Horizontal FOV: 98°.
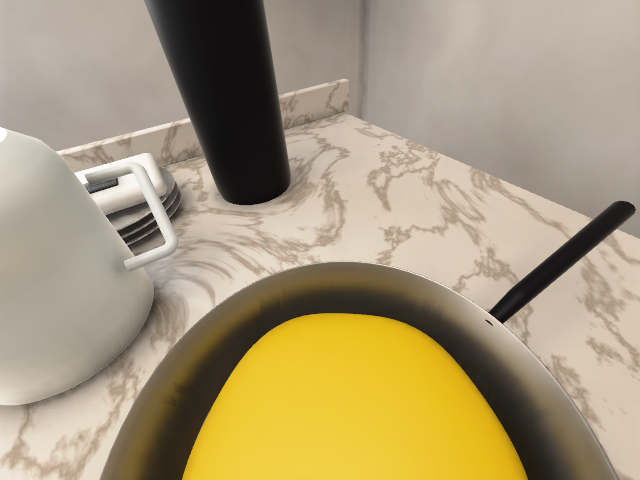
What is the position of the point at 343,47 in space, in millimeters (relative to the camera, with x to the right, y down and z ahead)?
(135, -1102, 1588)

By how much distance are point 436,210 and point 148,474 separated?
1.808 feet

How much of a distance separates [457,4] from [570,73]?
530 millimetres

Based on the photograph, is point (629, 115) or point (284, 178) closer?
point (284, 178)

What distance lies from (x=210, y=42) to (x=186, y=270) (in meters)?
0.358

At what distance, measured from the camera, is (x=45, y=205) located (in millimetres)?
266

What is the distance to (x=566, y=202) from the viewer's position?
1.090m

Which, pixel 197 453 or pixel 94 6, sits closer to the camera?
pixel 197 453

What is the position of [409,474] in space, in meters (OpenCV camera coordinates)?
(0.061, 0.159, 0.188)

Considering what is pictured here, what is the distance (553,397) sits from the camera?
0.215 meters

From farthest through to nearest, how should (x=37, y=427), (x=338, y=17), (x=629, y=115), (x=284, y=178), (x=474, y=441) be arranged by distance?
(x=338, y=17) > (x=629, y=115) > (x=284, y=178) > (x=37, y=427) > (x=474, y=441)

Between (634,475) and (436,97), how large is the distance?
4.881 feet

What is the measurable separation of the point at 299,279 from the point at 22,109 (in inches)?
56.68

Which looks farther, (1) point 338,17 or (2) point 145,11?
(1) point 338,17

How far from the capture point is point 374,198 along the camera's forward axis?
594mm

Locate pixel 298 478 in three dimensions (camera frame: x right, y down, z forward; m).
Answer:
(-0.015, 0.165, 0.192)

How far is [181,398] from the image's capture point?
271 mm

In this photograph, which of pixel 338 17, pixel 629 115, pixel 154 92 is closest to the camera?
pixel 629 115

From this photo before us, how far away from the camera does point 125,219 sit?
0.535 m

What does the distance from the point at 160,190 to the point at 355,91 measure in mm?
1605

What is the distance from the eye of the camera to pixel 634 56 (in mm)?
798

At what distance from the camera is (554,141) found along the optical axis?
1042 millimetres

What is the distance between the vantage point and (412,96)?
1.499 meters
